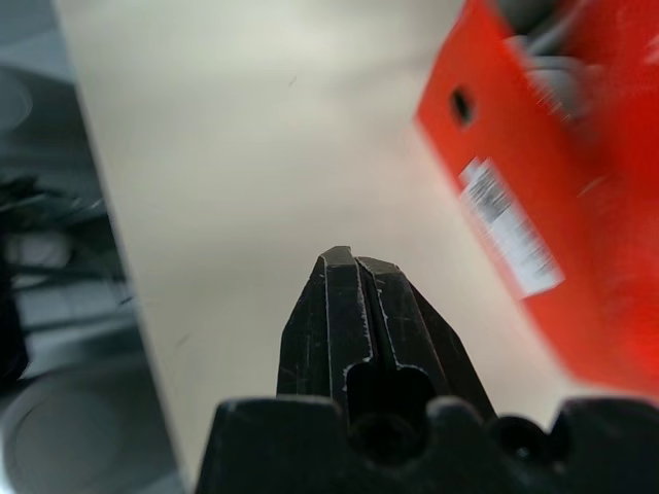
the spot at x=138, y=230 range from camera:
18 centimetres.
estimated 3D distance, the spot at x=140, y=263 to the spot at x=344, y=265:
12 centimetres.
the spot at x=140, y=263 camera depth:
17 centimetres.
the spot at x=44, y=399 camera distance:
26 centimetres.
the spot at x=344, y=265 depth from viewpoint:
8 centimetres.
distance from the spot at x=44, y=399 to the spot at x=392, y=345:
28 centimetres.
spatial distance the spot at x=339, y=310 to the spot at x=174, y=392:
12 centimetres.
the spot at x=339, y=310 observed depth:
7 centimetres.
